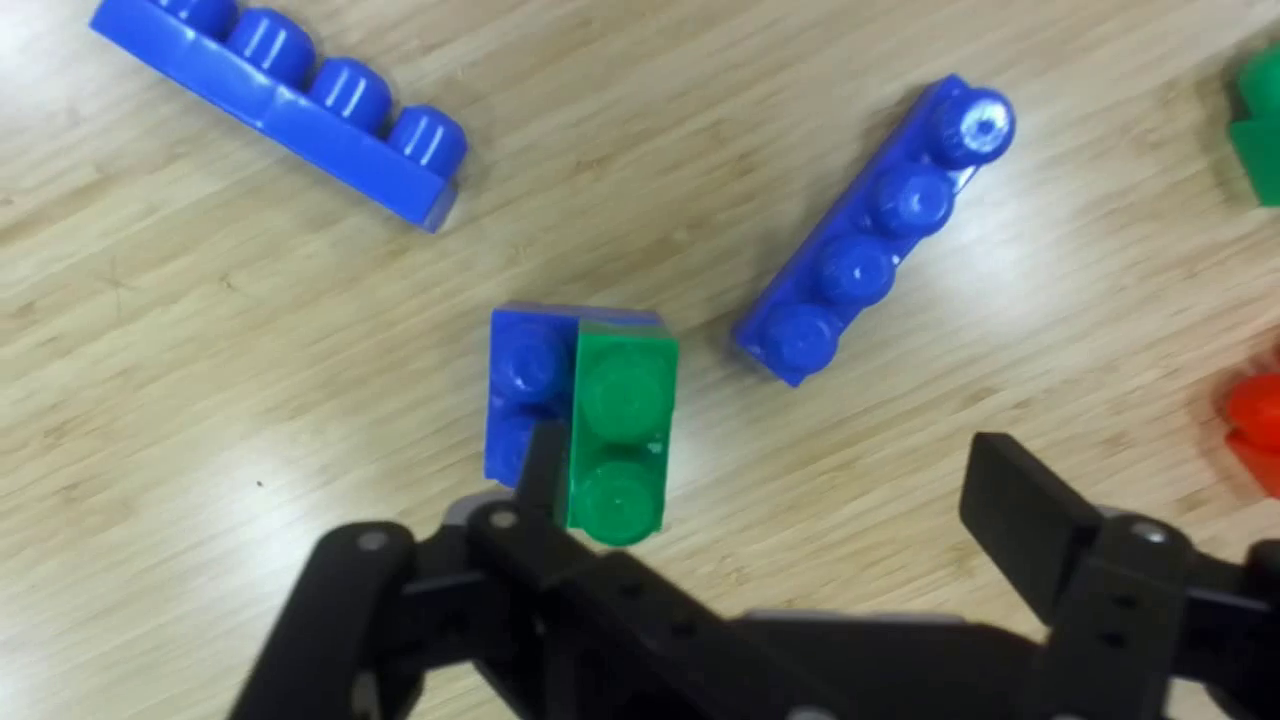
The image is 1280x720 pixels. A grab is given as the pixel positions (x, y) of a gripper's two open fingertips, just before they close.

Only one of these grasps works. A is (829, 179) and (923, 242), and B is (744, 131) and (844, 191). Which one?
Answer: A

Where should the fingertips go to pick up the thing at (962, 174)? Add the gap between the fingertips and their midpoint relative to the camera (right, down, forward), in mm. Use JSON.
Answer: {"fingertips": [[810, 191], [910, 274]], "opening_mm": 52, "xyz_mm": [86, -50, 285]}

